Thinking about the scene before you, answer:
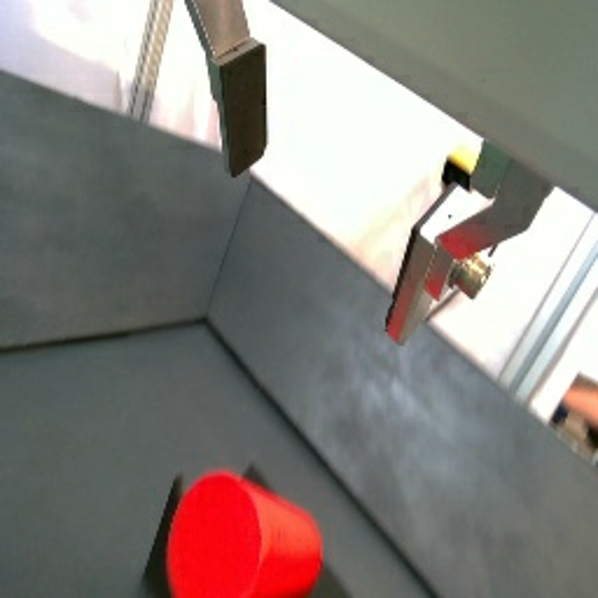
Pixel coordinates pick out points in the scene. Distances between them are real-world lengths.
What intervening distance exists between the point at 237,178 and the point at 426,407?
1.320 feet

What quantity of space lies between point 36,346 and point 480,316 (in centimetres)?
57.3

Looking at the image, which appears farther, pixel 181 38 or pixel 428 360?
pixel 181 38

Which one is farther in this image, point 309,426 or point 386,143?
point 386,143

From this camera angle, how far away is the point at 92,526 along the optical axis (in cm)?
27.1

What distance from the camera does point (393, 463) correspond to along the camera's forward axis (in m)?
0.428

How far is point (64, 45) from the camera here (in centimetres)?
81.7

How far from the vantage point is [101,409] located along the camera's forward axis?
0.349m

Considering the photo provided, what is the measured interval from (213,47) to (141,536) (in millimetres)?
272

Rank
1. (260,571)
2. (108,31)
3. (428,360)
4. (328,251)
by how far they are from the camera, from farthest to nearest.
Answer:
(108,31) → (328,251) → (428,360) → (260,571)

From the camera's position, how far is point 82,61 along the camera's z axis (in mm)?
854

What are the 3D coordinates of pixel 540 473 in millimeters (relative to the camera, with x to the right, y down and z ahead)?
(282, 146, 410)

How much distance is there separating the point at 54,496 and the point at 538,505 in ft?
1.540

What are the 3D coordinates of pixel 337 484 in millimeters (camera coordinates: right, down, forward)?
(54, 162, 431)

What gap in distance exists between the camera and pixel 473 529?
393mm

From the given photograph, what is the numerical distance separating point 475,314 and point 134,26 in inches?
36.00

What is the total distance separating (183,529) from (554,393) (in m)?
0.497

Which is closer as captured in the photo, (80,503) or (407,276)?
(407,276)

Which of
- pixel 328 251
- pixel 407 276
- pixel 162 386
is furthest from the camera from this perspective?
pixel 328 251

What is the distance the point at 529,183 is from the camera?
83mm

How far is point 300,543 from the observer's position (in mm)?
234

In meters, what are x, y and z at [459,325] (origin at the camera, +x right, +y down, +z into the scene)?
(0.260, 0.028, 0.567)

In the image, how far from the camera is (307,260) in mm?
562
